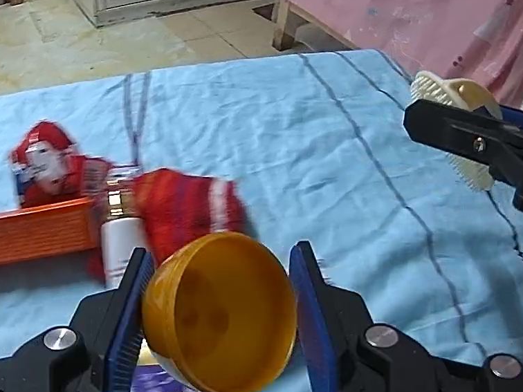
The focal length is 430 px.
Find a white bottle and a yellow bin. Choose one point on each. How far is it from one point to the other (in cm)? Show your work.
White bottle: at (122, 230), depth ≈ 19.9 cm
Yellow bin: at (218, 302), depth ≈ 10.5 cm
Difference in the image plane ≈ 4.6 cm
Depth difference = 19.9 - 10.5 = 9.4 cm
Distance = √(difference in the image plane² + depth difference²) = √(4.6² + 9.4²) = 10.5 cm
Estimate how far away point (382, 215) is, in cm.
25.4
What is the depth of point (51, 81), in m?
1.619
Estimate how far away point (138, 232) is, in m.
0.202
